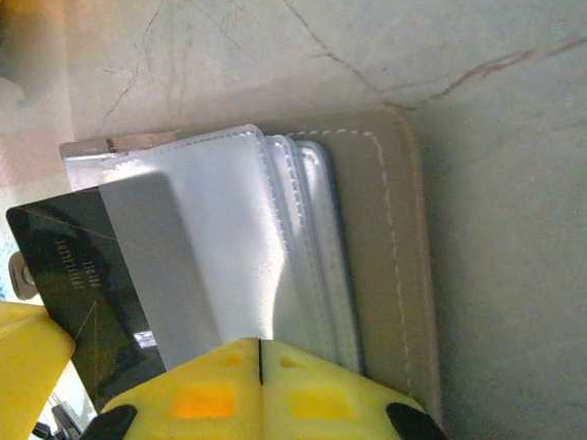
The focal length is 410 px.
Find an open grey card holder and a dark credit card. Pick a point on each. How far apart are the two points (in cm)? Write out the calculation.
Open grey card holder: pixel (398, 249), depth ~ 6.5 cm
Dark credit card: pixel (84, 269), depth ~ 11.8 cm
Offset in the image plane ~ 7.4 cm
Depth offset = 11.8 - 6.5 = 5.3 cm
Total distance = sqrt(offset in the image plane**2 + depth offset**2) = sqrt(7.4**2 + 5.3**2) = 9.1 cm
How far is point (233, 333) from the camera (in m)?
0.102
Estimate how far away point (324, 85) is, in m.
0.071
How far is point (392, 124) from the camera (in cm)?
6.1
